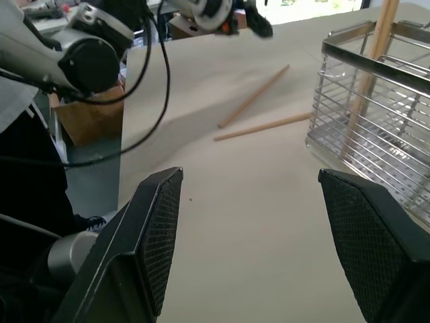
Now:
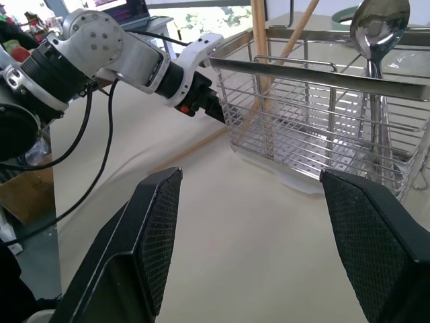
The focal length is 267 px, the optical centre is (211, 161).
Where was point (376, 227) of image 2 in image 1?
on the gripper
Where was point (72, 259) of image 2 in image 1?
[130, 197]
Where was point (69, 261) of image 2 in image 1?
[127, 198]
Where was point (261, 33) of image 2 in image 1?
[385, 27]
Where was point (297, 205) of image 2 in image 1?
hidden
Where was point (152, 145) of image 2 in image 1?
[222, 111]
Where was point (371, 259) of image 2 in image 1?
on the gripper
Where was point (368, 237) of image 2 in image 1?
on the gripper
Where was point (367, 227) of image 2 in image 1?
on the gripper
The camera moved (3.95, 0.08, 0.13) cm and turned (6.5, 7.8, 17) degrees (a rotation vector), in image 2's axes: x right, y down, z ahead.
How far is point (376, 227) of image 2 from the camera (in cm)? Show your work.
Match in image 1: it moves with the camera, so can't triangulate
Depth ≈ 6.6 cm
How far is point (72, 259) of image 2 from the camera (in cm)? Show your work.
Match in image 1: (130, 197)
Lens distortion: small
Corrected for the turn = (130, 197) rotated by (-6.5, -7.8, -17) degrees = (106, 260)
Parallax in x = 106 - 72 = 34 px
Pixels from centre = 106 - 211 = -105 px
Depth = (focal length * move right - pixels from centre * move ahead) / parallax = (267 * 3.95 - (-105) * 0.13) / 34 = (1054.65 - (-13.65)) / 34 = 1068.3 / 34 = 31.4 cm
